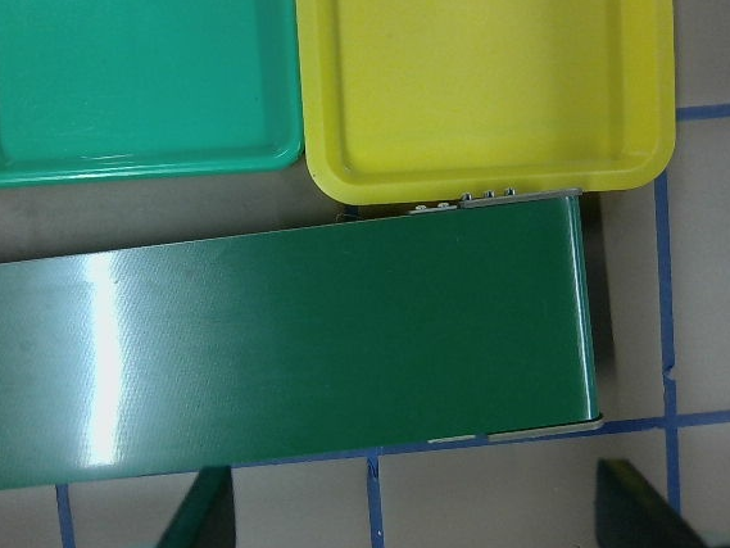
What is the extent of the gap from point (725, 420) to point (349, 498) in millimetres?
306

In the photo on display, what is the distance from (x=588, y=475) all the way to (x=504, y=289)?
193 mm

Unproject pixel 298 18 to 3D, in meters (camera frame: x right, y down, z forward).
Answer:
(-0.047, -0.179, 0.415)

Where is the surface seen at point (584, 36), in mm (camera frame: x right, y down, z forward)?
(164, -178, 443)

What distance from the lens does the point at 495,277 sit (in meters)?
0.39

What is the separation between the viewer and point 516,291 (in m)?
0.39

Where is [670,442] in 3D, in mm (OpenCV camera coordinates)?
(243, 134, 476)

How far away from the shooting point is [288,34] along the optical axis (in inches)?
16.67

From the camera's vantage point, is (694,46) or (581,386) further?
(694,46)

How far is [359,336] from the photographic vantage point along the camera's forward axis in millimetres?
394

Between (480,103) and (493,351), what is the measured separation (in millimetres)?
187

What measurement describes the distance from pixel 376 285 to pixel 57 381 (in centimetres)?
22.0

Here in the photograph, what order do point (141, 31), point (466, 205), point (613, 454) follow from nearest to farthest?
point (466, 205)
point (141, 31)
point (613, 454)

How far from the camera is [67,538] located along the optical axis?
0.48 meters

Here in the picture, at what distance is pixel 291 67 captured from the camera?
0.42 meters

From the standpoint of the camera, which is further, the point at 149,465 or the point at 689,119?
the point at 689,119

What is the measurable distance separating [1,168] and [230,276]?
0.20 metres

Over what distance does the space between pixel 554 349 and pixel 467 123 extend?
0.18 m

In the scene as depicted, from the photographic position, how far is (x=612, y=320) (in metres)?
0.47

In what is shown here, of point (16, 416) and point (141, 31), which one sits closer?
point (16, 416)

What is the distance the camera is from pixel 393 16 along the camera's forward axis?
1.442 feet

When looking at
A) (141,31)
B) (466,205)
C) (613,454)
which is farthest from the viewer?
(613,454)

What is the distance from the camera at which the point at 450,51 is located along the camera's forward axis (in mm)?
443
